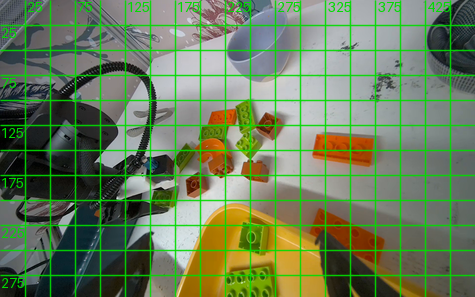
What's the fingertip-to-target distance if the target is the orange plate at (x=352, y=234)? About 0.151 m
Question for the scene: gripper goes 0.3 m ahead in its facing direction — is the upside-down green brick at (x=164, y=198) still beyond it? No
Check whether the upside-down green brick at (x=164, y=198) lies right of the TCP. No
